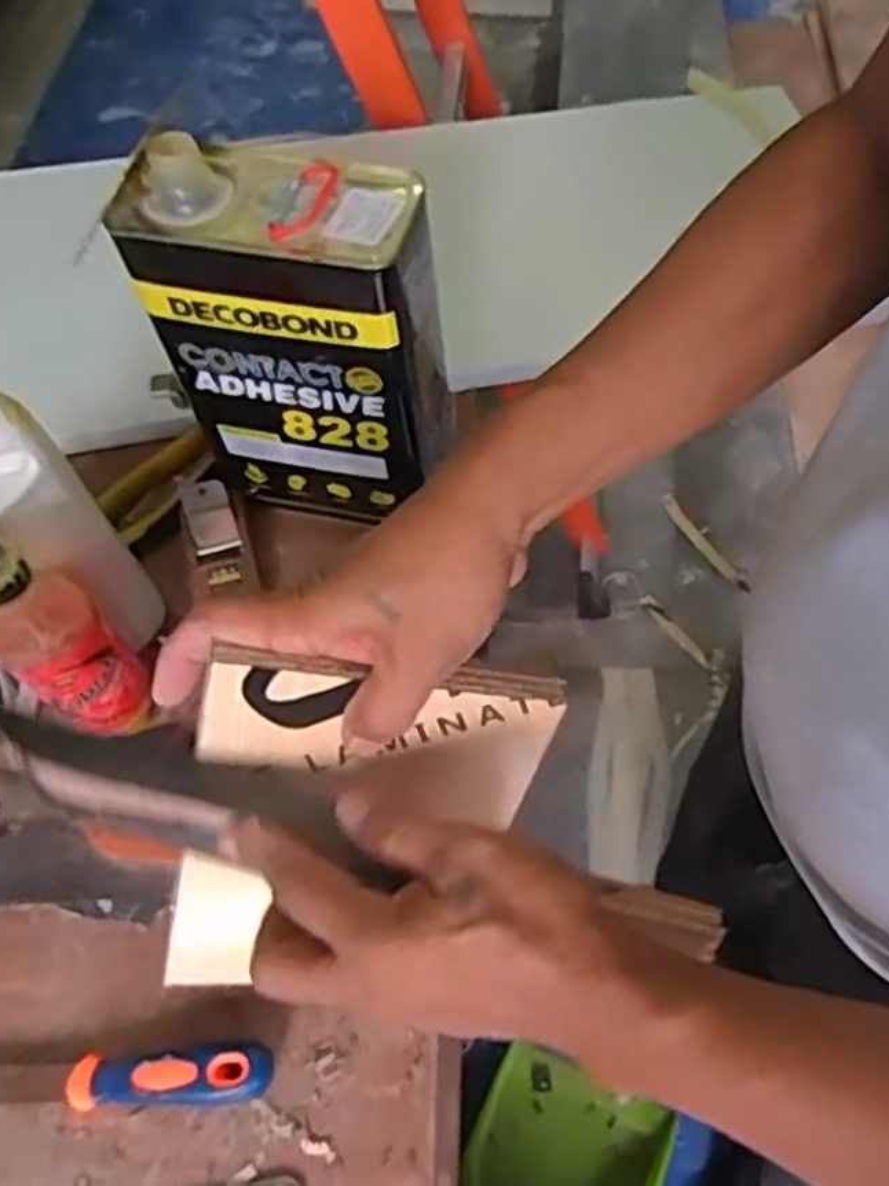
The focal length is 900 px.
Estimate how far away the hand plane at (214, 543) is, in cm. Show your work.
Opposite edges: (201, 479), (233, 592)
Physical size ≈ 8.4 cm
Size in pixels = sqrt((233 - 201)^2 + (592 - 479)^2) = 117 px
Distance from the camera = focal length * physical size / size in pixels = 900 * 8.4 / 117 = 64.6 cm
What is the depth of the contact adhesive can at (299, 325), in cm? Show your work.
Opposite edges: (276, 145), (276, 505)
Physical size ≈ 23.8 cm
Size in pixels = 505 - 145 = 360 px
Distance from the camera = focal length * physical size / size in pixels = 900 * 23.8 / 360 = 59.5 cm
